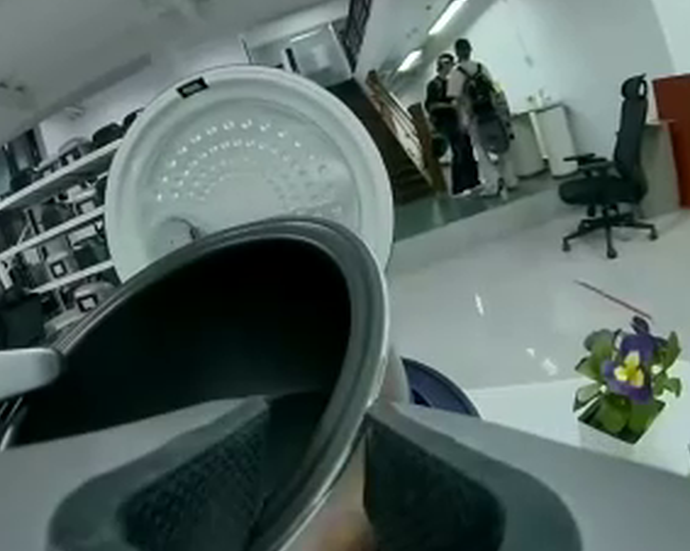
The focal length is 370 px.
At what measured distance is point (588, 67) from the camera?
8.952 feet

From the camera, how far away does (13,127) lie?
2779mm

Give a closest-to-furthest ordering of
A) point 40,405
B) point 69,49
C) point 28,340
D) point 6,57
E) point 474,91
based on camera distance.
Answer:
point 40,405 → point 6,57 → point 69,49 → point 28,340 → point 474,91

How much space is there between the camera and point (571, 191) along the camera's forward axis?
7.859ft

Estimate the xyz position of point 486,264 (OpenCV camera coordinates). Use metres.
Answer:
(1.111, -0.071, 2.809)

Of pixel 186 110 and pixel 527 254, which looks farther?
pixel 527 254

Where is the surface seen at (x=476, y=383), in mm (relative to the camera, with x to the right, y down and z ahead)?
(612, 512, 1667)

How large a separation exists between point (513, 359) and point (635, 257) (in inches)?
47.55

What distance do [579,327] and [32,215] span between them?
4685mm

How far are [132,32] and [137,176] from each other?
3.419 meters

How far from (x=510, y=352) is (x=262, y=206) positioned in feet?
5.863

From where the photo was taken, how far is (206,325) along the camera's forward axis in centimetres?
19.4

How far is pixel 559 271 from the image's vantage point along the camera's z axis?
229.3cm

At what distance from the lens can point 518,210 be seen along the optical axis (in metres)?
3.157

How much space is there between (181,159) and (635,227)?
115.69 inches

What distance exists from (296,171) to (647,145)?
10.162 feet

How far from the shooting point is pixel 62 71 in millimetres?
2569

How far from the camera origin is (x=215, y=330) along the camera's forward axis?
0.628ft

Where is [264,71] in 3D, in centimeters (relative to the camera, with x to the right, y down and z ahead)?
(-6.6, -16.7, 26.9)

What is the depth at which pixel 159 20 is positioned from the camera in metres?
2.485

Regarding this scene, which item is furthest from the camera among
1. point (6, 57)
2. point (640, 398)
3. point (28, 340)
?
point (28, 340)

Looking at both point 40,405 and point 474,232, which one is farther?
point 474,232

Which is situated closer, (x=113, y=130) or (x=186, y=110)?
(x=186, y=110)
